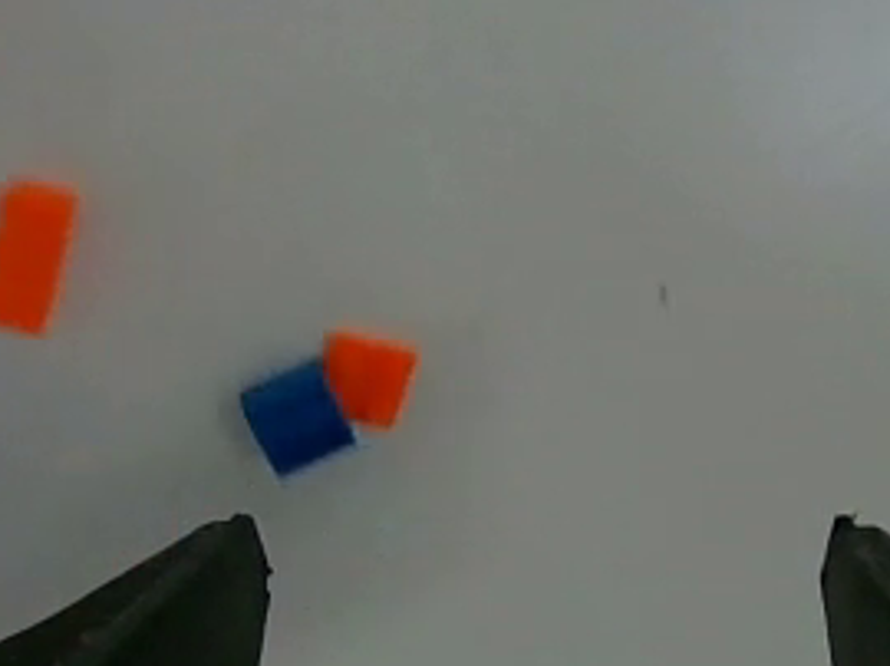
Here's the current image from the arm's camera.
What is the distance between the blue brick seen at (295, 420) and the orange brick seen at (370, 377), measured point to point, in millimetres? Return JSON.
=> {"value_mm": 16}
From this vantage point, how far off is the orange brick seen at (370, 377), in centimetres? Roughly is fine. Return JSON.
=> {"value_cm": 24}
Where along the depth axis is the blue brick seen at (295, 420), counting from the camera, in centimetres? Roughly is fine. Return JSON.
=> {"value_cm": 24}
